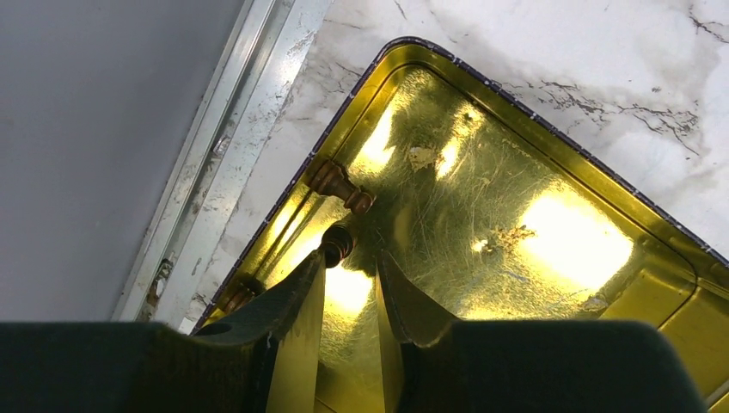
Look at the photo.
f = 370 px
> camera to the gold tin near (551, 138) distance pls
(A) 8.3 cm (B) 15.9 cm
B
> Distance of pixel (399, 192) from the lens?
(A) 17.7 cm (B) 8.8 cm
A
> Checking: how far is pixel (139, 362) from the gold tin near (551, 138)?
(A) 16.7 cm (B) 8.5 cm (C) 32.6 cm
A
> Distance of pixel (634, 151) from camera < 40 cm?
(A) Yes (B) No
A
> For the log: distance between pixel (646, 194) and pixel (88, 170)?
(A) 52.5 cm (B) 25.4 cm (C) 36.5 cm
B
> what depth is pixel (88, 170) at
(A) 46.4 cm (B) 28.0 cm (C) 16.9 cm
C
